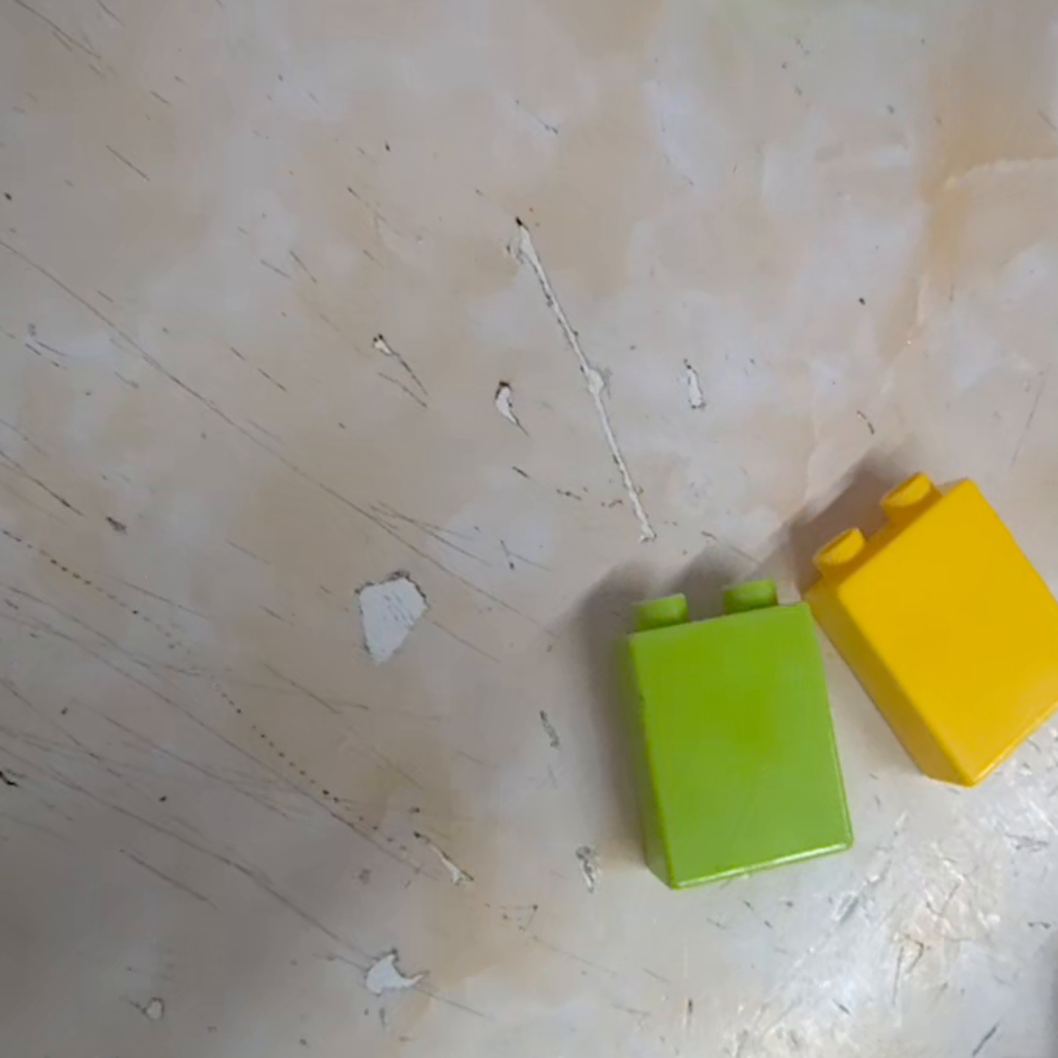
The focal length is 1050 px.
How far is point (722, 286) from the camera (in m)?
0.193
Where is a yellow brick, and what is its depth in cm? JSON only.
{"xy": [957, 638], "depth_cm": 17.6}
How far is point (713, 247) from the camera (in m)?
0.193
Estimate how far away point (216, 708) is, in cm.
17.3
